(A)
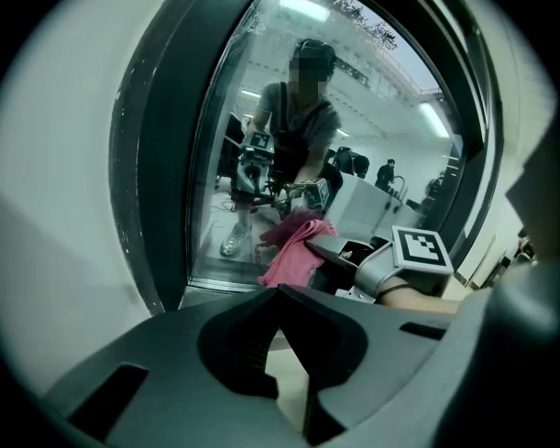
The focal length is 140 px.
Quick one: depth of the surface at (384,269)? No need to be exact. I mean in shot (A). 11 cm
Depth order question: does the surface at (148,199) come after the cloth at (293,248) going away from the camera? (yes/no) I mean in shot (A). no
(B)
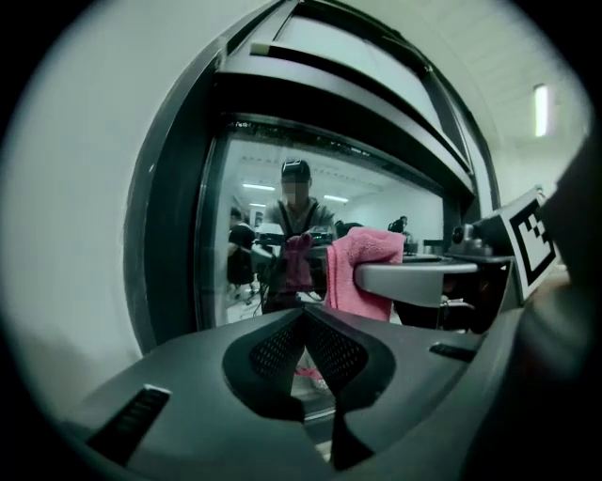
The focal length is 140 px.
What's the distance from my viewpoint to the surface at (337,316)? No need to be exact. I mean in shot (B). 9 cm
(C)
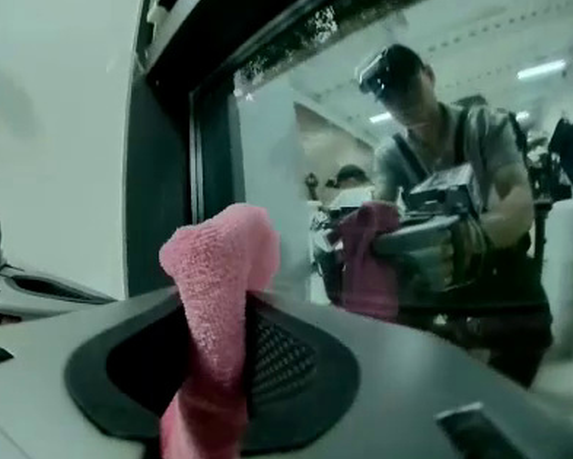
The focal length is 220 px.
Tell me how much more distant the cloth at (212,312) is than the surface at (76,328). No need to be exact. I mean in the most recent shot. 4 cm
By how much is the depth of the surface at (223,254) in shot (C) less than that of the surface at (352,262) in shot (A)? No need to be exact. 7 cm
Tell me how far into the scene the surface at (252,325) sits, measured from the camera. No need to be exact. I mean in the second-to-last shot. 7 cm
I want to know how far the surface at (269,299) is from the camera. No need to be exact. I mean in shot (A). 9 cm
